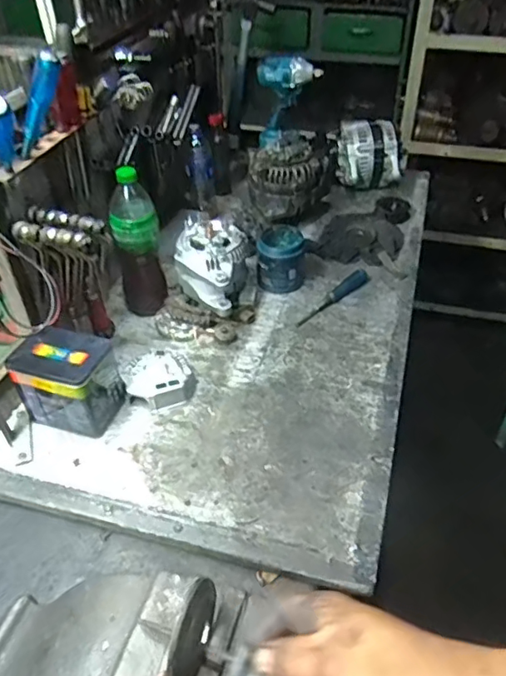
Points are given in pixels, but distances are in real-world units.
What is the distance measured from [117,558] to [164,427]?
198 mm

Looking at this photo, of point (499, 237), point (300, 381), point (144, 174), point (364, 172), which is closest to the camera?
point (300, 381)

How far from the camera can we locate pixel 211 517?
73.3cm

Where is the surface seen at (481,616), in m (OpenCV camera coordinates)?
(0.799, 0.973, 1.875)

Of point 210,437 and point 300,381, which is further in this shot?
point 300,381

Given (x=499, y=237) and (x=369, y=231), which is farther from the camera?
(x=499, y=237)

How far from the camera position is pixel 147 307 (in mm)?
1008

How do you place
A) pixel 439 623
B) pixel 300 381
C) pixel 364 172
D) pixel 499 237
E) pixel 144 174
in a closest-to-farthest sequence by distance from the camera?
1. pixel 300 381
2. pixel 144 174
3. pixel 364 172
4. pixel 439 623
5. pixel 499 237

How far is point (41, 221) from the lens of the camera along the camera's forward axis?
2.617ft

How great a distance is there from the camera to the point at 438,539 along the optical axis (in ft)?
6.570

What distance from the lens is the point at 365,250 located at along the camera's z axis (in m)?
1.173

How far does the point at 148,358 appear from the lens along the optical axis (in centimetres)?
91.0

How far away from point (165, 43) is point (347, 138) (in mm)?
487

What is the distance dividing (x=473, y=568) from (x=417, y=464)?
40.3 centimetres

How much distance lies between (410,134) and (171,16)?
3.601ft

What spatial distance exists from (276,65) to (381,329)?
64.5 centimetres

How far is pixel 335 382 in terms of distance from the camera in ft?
2.994

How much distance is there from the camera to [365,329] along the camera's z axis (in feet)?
3.314

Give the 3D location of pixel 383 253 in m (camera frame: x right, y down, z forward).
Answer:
(0.276, -0.179, 1.157)

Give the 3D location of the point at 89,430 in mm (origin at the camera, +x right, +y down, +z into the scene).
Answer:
(-244, 139, 821)

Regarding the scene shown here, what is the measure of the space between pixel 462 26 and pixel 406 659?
1777 millimetres

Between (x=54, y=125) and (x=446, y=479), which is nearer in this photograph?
(x=54, y=125)

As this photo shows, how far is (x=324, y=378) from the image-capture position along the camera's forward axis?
36.23 inches
